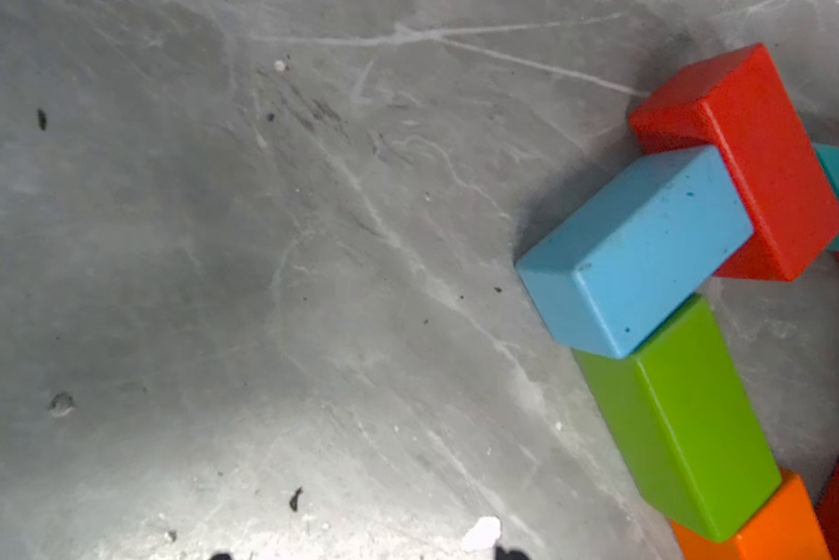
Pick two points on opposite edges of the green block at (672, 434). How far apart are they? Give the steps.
Actual span ≈ 3.8 cm
Edge pixels: (625, 457), (748, 399)
Apparent span = √((748 − 625)² + (457 − 399)²) = 136 px
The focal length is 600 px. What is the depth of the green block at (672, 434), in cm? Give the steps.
Distance from the camera = focal length × actual span / apparent span = 600 × 3.8 / 136 = 16.8 cm
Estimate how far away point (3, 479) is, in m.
0.136
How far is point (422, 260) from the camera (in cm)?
16.9
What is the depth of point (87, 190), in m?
0.141
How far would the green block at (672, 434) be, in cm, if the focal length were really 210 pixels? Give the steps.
Distance from the camera = focal length × actual span / apparent span = 210 × 3.8 / 136 = 5.9 cm
